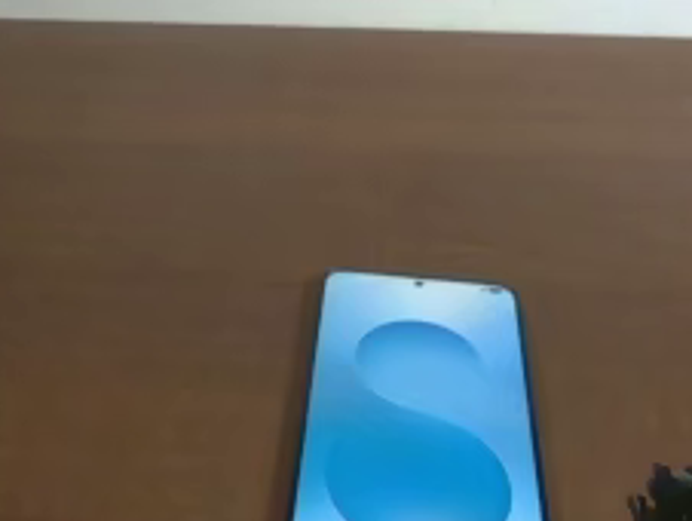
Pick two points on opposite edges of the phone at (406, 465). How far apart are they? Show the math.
Real size: about 7.5 cm
Edge pixels: (302, 450), (544, 485)
Size in pixels = sqrt((544 - 302)^2 + (485 - 450)^2) = 245 px
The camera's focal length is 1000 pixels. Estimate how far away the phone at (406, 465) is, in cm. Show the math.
Depth = focal length * real size / size in pixels = 1000 * 7.5 / 245 = 30.6 cm
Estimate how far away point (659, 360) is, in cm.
35.9
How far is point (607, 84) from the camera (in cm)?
55.3
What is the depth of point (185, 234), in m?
0.433
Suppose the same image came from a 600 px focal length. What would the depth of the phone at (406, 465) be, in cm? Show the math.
Depth = focal length * real size / size in pixels = 600 * 7.5 / 245 = 18.4 cm
